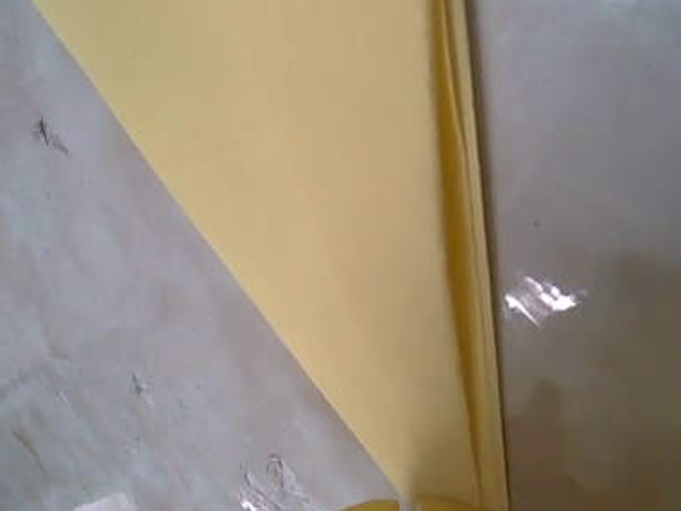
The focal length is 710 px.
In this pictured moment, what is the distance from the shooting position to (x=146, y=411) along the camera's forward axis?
0.153 m

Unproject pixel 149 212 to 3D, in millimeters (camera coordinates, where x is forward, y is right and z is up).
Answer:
(123, -32, 7)

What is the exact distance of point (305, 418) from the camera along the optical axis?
0.348 ft

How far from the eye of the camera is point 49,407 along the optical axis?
0.208 metres

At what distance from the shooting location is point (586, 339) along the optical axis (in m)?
0.065

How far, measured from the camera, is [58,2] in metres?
0.121

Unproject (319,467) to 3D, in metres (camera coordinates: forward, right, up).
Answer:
(0.107, -0.003, -0.032)

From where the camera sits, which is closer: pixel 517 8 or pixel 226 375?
pixel 517 8

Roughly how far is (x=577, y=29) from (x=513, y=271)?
2.4cm

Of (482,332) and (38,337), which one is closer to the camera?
(482,332)

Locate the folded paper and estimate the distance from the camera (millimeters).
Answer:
(269,99), 88 millimeters

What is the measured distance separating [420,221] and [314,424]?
0.141 feet

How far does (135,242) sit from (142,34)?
40mm

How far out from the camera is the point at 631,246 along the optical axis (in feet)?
0.192

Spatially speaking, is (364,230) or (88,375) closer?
(364,230)

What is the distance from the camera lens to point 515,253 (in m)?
0.068

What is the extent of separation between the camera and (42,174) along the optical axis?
0.506 ft

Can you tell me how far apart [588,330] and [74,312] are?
13.2 centimetres
